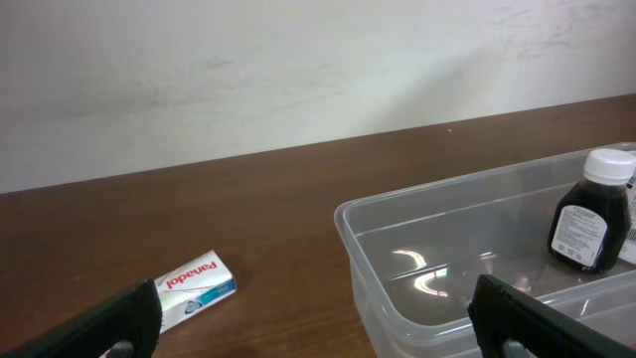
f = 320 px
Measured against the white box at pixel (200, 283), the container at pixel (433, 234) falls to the right in the image.
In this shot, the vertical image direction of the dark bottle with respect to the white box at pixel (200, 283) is up.
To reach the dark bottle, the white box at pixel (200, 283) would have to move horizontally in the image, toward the right.
